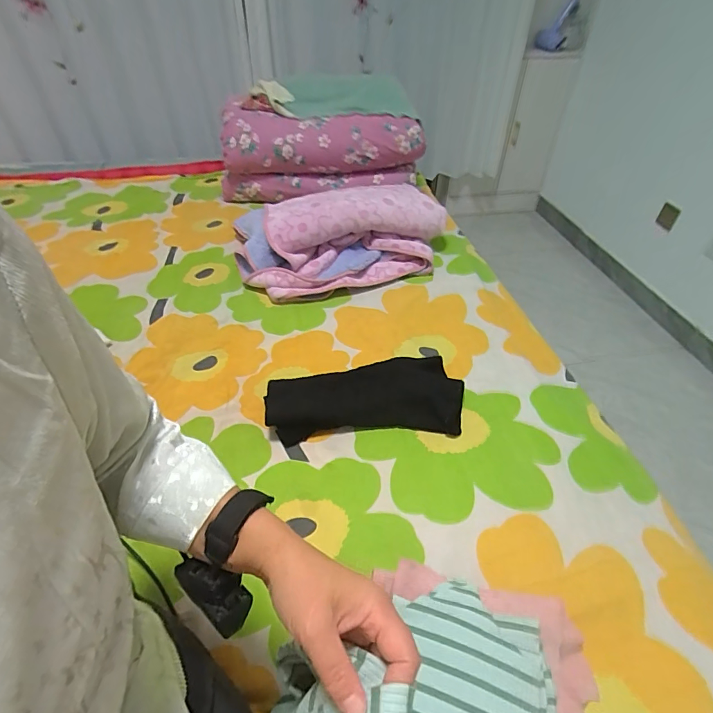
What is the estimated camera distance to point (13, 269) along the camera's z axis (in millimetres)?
183

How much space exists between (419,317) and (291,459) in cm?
46.1

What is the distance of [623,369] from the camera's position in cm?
160.5

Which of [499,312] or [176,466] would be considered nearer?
[176,466]

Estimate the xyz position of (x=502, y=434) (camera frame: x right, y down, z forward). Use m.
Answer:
(0.261, 0.139, 0.735)

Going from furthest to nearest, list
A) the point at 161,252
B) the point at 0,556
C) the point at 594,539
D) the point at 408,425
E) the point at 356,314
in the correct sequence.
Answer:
the point at 161,252
the point at 356,314
the point at 408,425
the point at 594,539
the point at 0,556

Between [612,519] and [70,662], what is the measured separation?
68.3 cm

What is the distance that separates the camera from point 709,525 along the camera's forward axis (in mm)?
1175

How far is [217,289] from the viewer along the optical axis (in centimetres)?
105.4

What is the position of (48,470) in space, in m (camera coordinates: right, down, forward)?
(-0.146, 0.054, 0.196)

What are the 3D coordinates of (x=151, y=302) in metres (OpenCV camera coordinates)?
(-0.511, -0.135, 1.028)

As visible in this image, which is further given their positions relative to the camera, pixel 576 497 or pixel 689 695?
pixel 576 497

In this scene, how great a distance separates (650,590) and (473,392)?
387 mm

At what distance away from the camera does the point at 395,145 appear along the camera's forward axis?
1.241 meters

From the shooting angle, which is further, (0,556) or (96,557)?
(96,557)

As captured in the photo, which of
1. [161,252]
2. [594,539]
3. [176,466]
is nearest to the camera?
[176,466]

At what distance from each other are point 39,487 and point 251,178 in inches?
52.82

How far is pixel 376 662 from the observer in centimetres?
28.3

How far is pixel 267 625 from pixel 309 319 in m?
0.615

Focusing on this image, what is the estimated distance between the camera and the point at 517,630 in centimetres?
47.9

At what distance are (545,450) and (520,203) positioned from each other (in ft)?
6.561

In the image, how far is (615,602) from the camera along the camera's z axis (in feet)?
1.797

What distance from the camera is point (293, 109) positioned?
1.293 meters
